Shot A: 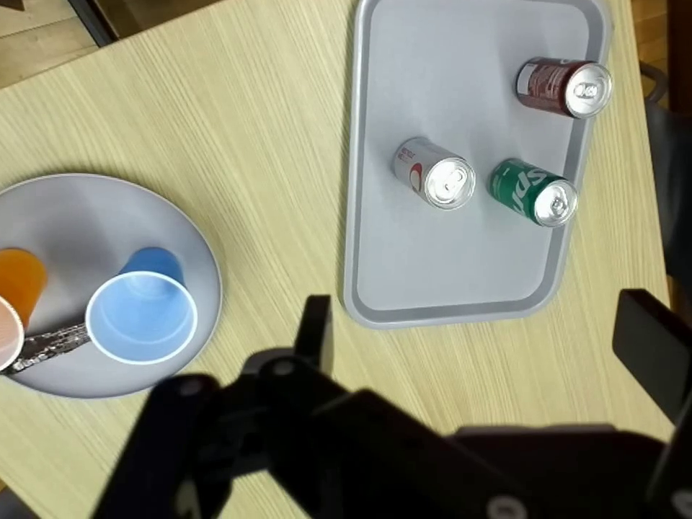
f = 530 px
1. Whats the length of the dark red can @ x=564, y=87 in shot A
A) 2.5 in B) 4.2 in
B
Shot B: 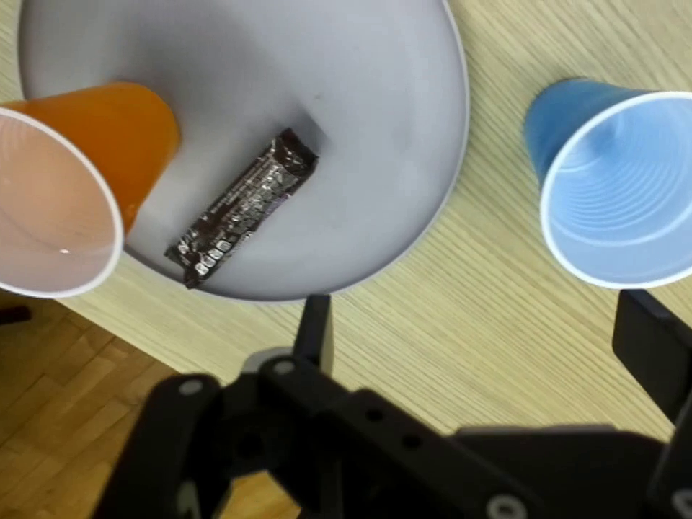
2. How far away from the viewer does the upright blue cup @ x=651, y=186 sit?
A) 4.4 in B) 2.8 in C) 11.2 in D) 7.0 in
C
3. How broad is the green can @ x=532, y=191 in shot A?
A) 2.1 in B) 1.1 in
A
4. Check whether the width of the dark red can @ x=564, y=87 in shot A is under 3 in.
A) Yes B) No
A
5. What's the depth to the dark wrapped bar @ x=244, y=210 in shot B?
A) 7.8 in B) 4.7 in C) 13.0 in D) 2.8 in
C
